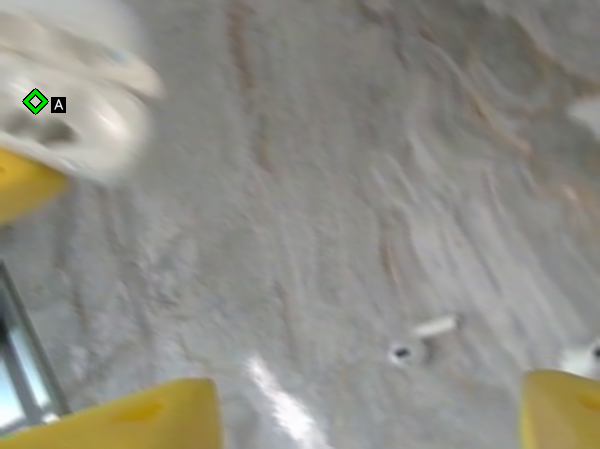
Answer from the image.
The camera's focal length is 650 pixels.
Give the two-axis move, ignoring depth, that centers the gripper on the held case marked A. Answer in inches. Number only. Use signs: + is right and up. -3, 1
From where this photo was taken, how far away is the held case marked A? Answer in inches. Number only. 6
